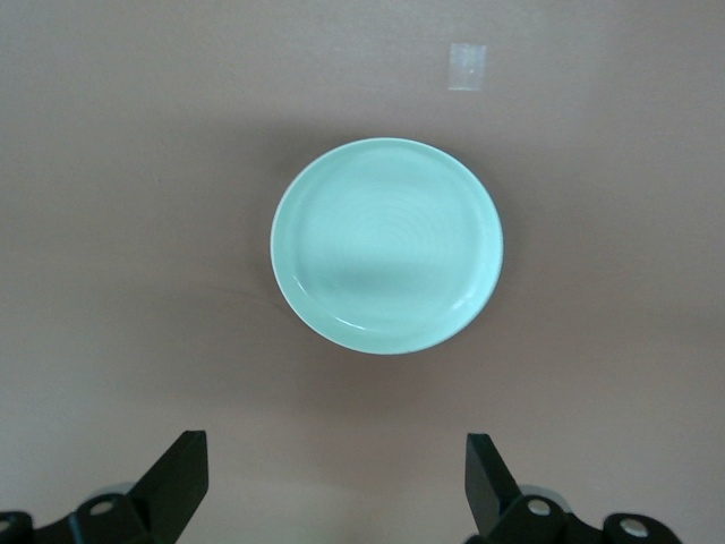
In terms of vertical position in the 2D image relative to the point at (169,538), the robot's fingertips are further up.
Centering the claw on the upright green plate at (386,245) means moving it 27 mm right and 70 mm up.
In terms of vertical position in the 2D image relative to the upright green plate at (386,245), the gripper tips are further down.
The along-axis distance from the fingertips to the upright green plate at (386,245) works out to 207 mm.
